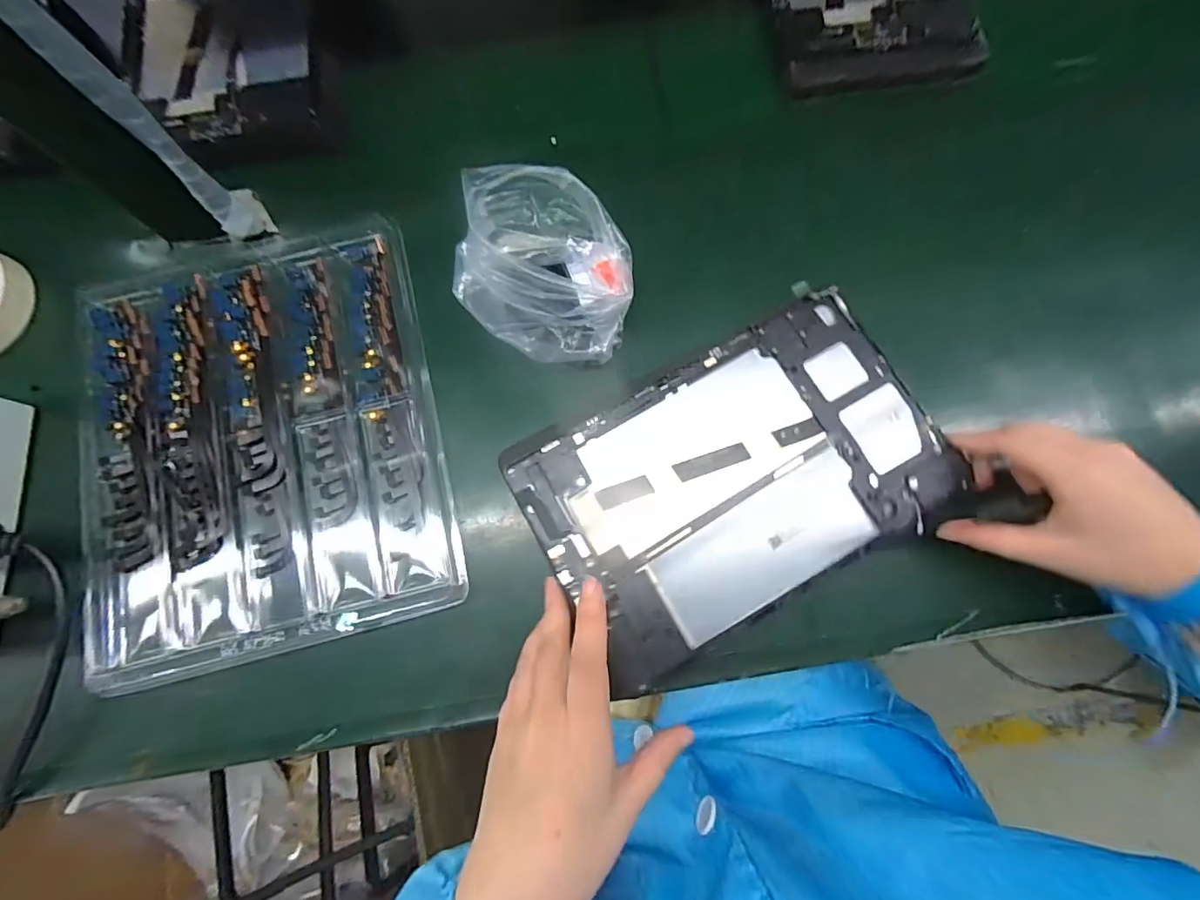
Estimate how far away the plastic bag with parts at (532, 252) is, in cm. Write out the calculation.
Endpoints: (542, 165), (542, 362)
Actual span ≈ 12.8 cm
Apparent span = 362 - 165 = 197 px
Focal length ≈ 510 px
Depth = focal length · actual span / apparent span = 510 · 12.8 / 197 = 33.1 cm
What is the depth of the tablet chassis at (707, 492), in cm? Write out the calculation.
Endpoints: (559, 582), (908, 389)
Actual span ≈ 23.9 cm
Apparent span = √((908 - 559)² + (582 - 389)²) = 399 px
Depth = focal length · actual span / apparent span = 510 · 23.9 / 399 = 30.5 cm
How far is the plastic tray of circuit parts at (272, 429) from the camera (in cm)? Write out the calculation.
Endpoints: (202, 259), (278, 655)
Actual span ≈ 26.4 cm
Apparent span = √((278 - 202)² + (655 - 259)²) = 403 px
Depth = focal length · actual span / apparent span = 510 · 26.4 / 403 = 33.4 cm
